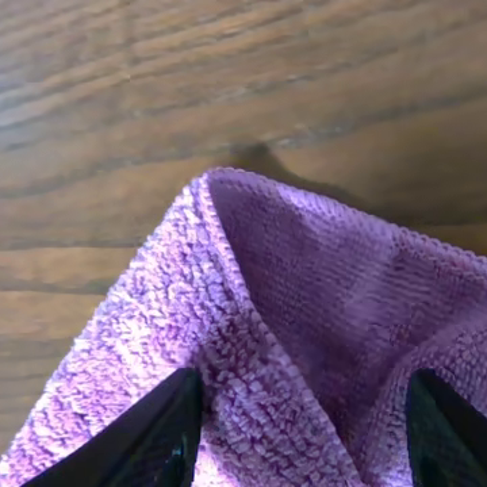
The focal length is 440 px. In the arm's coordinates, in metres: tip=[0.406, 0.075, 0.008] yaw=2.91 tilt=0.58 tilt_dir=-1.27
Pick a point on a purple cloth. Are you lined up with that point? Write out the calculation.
Purple cloth: pixel (280, 292)
Going straight down, the gripper lands at: (298, 402)
Error right in the image ≈ -0.008 m
Error up in the image ≈ 0.024 m
Image right, in the arm's axes = (cos(yaw), sin(yaw)) = (cos(2.91), sin(2.91)) = (-0.973, 0.230)
Image up, in the arm's axes = (-sin(yaw), cos(yaw)) = (-0.230, -0.973)
Move = error right × image right + error up × image up = -0.008 × (-0.973, 0.230) + 0.024 × (-0.230, -0.973) = (0.002, -0.025) m
New position = tip + move = (0.406, 0.075) + (0.002, -0.025) = (0.408, 0.050) m
Length of the move = √(0.002² + (-0.025)²) = 0.025 m
Lined up (within 0.02 m)? 0.025 ≥ 0.02, so no
